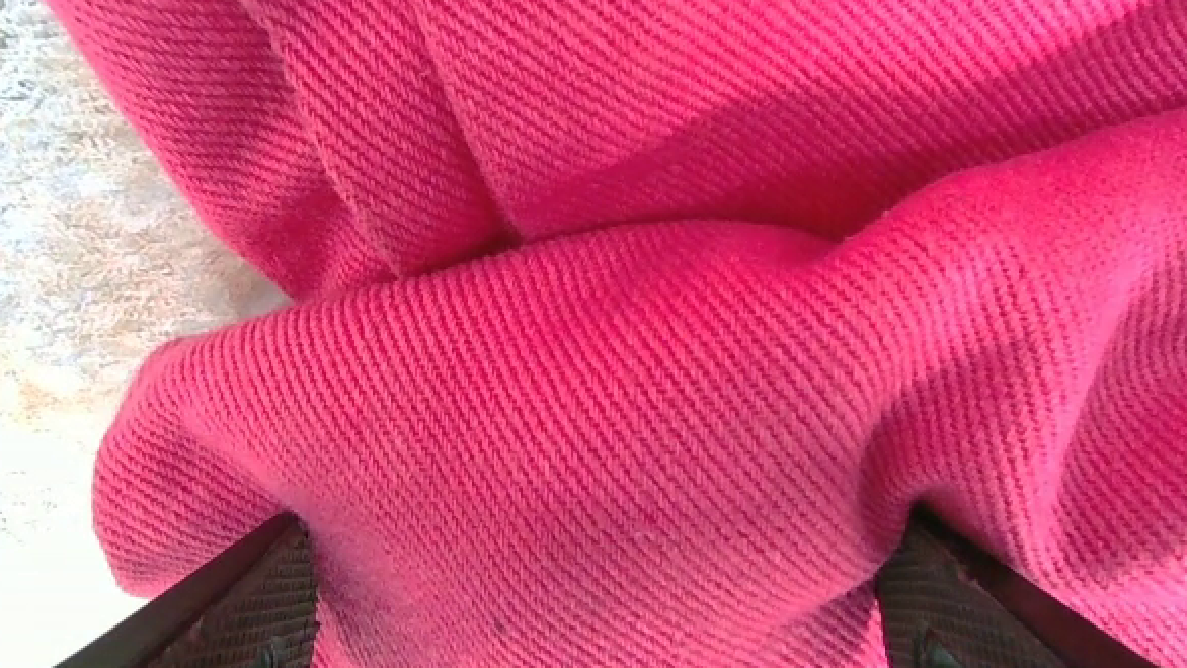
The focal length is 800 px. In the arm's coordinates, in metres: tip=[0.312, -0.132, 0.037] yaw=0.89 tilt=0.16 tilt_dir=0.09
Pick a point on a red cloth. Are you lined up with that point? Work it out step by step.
Red cloth: pixel (728, 167)
Where the gripper would land: (595, 554)
Gap right in the image ~ 0.017 m
Gap up in the image ~ 0.043 m
Image right, in the arm's axes = (cos(yaw), sin(yaw)) = (cos(0.89), sin(0.89)) = (0.629, 0.777)
Image up, in the arm's axes = (-sin(yaw), cos(yaw)) = (-0.777, 0.629)
Move = gap right * image right + gap up * image up = 0.017 * (0.629, 0.777) + 0.043 * (-0.777, 0.629) = (-0.023, 0.040) m
New position = tip + move = (0.312, -0.132) + (-0.023, 0.040) = (0.289, -0.092) m
Length of the move = sqrt((-0.023)**2 + 0.040**2) = 0.046 m
Lined up (within 0.02 m)? 0.046 >= 0.02, so no
